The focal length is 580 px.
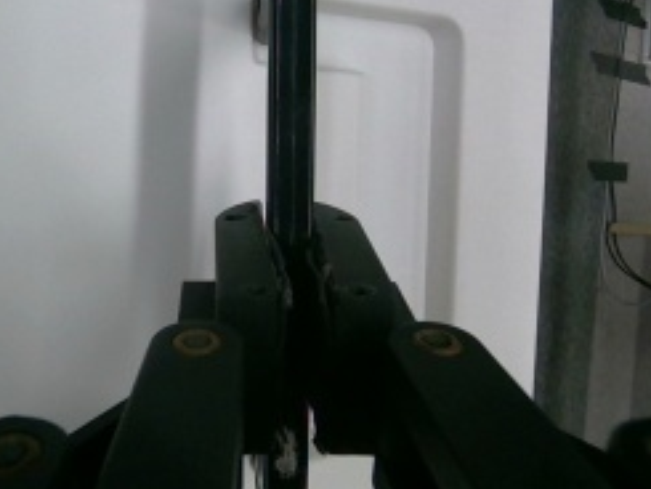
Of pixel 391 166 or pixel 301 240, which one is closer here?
pixel 301 240

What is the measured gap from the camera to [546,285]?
1.358 m

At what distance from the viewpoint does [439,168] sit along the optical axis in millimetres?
254

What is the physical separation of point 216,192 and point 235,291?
0.128 meters

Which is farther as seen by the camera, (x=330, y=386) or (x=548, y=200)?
(x=548, y=200)

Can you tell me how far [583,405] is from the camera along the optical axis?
145.8 cm

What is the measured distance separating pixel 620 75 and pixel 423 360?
1.549 meters

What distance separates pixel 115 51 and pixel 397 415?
0.519ft

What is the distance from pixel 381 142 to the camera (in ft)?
0.789

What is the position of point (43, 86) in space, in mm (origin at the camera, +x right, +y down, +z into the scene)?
(-90, -51, 173)

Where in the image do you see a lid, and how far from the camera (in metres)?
(33, 168), 0.174 metres

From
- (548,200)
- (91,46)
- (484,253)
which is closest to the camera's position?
(91,46)

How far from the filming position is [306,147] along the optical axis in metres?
0.096

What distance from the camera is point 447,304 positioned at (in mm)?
262

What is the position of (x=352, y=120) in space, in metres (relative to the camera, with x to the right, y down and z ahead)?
(0.010, -0.049, 0.232)

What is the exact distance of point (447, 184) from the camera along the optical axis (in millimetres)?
255

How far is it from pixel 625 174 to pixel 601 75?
0.240m

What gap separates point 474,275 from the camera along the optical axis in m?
0.266
